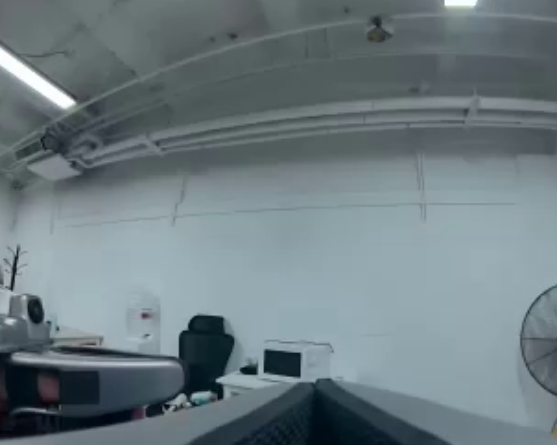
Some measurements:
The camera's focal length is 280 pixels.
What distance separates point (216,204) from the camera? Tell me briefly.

Maybe 302 cm.

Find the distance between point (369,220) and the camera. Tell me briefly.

About 241 cm.

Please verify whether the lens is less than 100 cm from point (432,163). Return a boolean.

false

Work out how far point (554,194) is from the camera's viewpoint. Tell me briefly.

It's 188 cm away.

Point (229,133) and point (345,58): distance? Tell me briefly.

They're about 127 cm apart.

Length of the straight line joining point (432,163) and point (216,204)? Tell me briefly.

It's about 222 cm.

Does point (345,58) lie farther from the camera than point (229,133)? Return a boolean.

false

